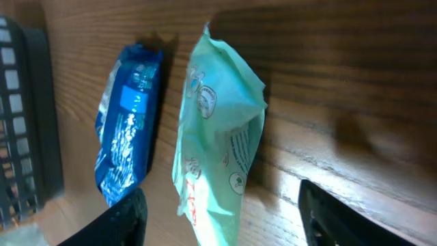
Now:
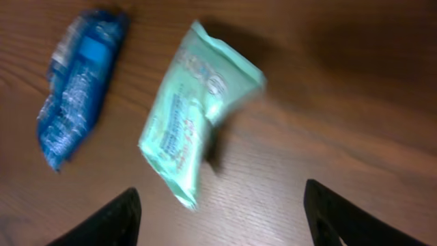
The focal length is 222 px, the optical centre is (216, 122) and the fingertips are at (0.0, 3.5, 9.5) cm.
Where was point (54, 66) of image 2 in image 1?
[101, 119]
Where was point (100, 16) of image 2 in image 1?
[139, 55]
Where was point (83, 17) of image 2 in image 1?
[122, 61]
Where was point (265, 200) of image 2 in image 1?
out of view
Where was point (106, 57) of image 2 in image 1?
[148, 105]
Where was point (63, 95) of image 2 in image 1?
[112, 149]
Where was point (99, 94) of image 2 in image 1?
[147, 142]
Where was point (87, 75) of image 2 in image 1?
[130, 128]
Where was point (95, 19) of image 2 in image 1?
[133, 62]
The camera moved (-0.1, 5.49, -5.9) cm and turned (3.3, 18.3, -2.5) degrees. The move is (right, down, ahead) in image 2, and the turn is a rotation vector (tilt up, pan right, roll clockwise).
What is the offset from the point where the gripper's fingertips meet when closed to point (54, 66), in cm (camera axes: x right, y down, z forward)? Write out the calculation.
In image 1: (101, 119)
Lens distortion: small
Without the rotation = (101, 119) rotated by (-3.3, -18.3, 2.5) degrees = (-11, 125)
Disparity in x = -11 − 54 = -65 px
Pixels from centre = -11 − 216 = -227 px
Depth = (focal length × move right − pixels from centre × move ahead) / disparity = (222 × (-0.1) − (-227) × (-5.9)) / (-65) = (-22.2 − 1339.3) / (-65) = -1361.5 / (-65) = 20.9 cm
Right of the camera ≈ -15.4 cm
Down from the camera ≈ -5.3 cm
From the fingertips = (right, down, depth) − fingertips = (-15.4, -5.3, 20.9) − (0.0, 3.5, 9.5) = (-15.4, -8.8, 11.4) cm
Between the fingers? no
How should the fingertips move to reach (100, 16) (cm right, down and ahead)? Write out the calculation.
In image 1: (139, 55)
Lens distortion: small
Without the rotation = (139, 55) rotated by (-3.3, -18.3, 2.5) degrees = (52, 52)
Disparity in x = 52 − 100 = -48 px
Pixels from centre = 52 − 216 = -164 px
Depth = (focal length × move right − pixels from centre × move ahead) / disparity = (222 × (-0.1) − (-164) × (-5.9)) / (-48) = (-22.2 − 967.6) / (-48) = -989.8 / (-48) = 20.6 cm
Right of the camera ≈ -10.9 cm
Down from the camera ≈ -9.9 cm
From the fingertips = (right, down, depth) − fingertips = (-10.9, -9.9, 20.6) − (0.0, 3.5, 9.5) = (-10.9, -13.4, 11.1) cm
Between the fingers? no
